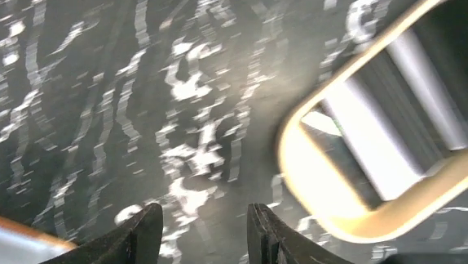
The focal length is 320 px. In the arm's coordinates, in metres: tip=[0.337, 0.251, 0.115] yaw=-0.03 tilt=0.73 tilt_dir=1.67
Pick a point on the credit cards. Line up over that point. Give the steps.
Credit cards: pixel (368, 145)
Spot straight below the gripper: (221, 173)
Error right in the picture ≈ 0.102 m
Error up in the picture ≈ 0.024 m
Picture right, in the arm's axes = (cos(yaw), sin(yaw)) = (cos(-0.03), sin(-0.03)) = (1.000, -0.030)
Picture up, in the arm's axes = (-sin(yaw), cos(yaw)) = (0.030, 1.000)
Move = error right × picture right + error up × picture up = 0.102 × (1.000, -0.030) + 0.024 × (0.030, 1.000) = (0.103, 0.021) m
Goal = tip + move = (0.337, 0.251) + (0.103, 0.021) = (0.440, 0.272) m
Distance to move = √(0.103² + 0.021²) = 0.105 m
Lined up to begin with (within 0.02 m)? 0.105 ≥ 0.02, so no
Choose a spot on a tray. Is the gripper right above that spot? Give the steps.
Tray: pixel (306, 194)
Spot straight below the gripper: (221, 173)
Error right in the picture ≈ 0.064 m
Error up in the picture ≈ -0.014 m
Picture right, in the arm's axes = (cos(yaw), sin(yaw)) = (cos(-0.03), sin(-0.03)) = (1.000, -0.030)
Picture up, in the arm's axes = (-sin(yaw), cos(yaw)) = (0.030, 1.000)
Move = error right × picture right + error up × picture up = 0.064 × (1.000, -0.030) + (-0.014) × (0.030, 1.000) = (0.064, -0.016) m
Goal = tip + move = (0.337, 0.251) + (0.064, -0.016) = (0.401, 0.235) m
Distance to move = √(0.064² + (-0.016)²) = 0.066 m
Lined up (within 0.02 m)? 0.066 ≥ 0.02, so no
